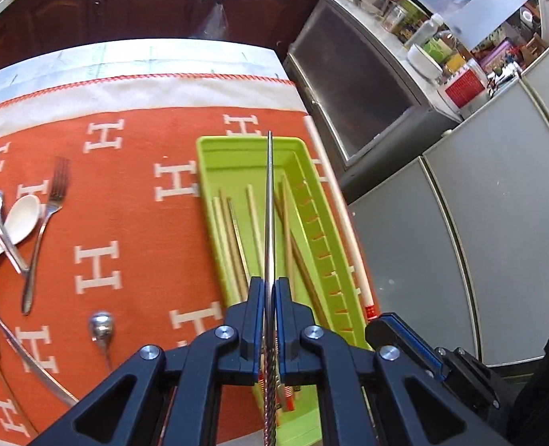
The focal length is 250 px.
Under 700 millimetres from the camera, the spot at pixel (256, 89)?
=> Yes
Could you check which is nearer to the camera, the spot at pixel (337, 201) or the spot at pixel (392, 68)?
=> The spot at pixel (337, 201)
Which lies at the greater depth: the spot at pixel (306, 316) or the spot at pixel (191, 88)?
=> The spot at pixel (191, 88)
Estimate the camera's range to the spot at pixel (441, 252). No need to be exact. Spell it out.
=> Four hundred seventy millimetres
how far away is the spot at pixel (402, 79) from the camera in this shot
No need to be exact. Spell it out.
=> Four hundred sixty-two millimetres
